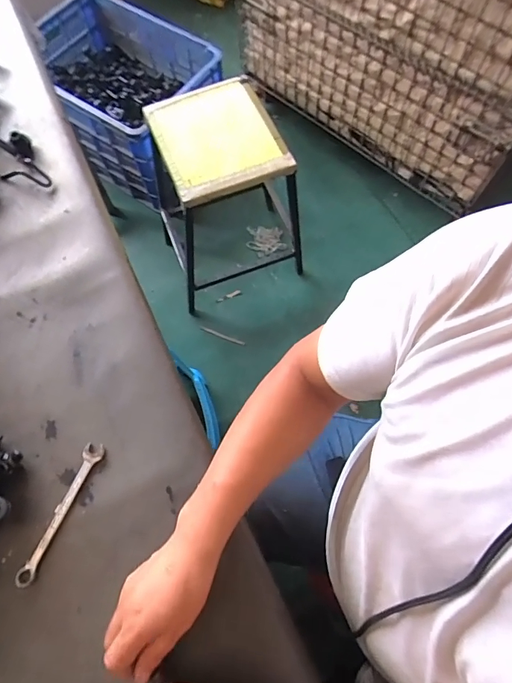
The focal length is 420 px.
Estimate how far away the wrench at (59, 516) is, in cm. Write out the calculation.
Edge pixels: (98, 445), (21, 588)
Actual span across the line of sight ≈ 19.2 cm
Span in the image = √((98 - 21)² + (588 - 445)²) = 162 px
Distance = focal length × actual span / span in the image = 420 × 19.2 / 162 = 49.8 cm
